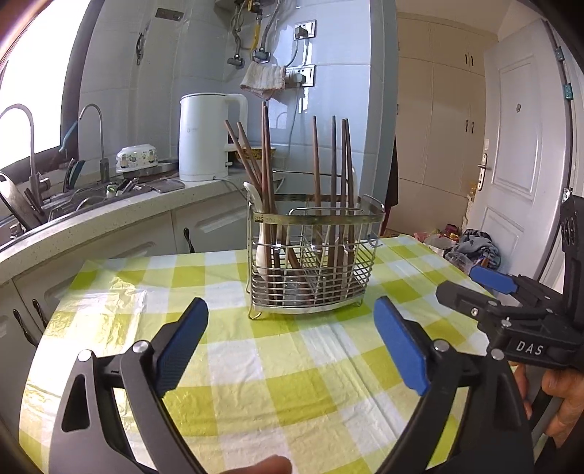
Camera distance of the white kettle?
534 mm
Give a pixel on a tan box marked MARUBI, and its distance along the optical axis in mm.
I can't see the tan box marked MARUBI here.
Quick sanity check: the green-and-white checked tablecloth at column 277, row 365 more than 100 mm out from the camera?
yep
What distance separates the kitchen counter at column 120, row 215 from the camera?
362 mm
